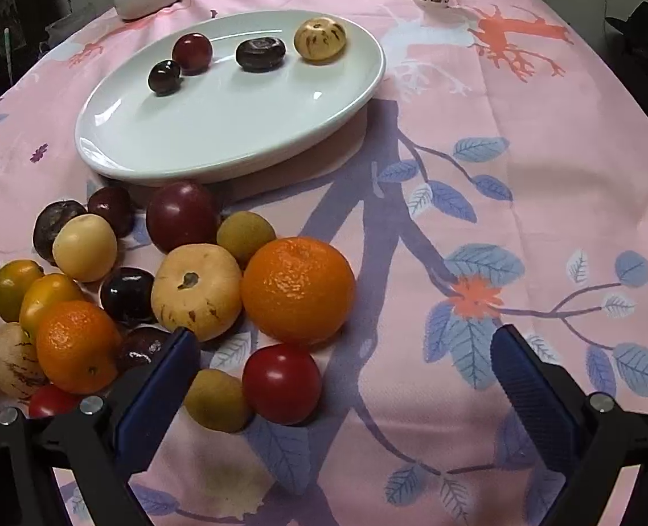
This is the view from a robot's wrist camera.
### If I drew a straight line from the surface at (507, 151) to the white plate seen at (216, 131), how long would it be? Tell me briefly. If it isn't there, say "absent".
About 203 mm apart.

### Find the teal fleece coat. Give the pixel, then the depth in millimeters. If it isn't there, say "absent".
absent

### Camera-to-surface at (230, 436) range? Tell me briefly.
Its depth is about 133 mm.

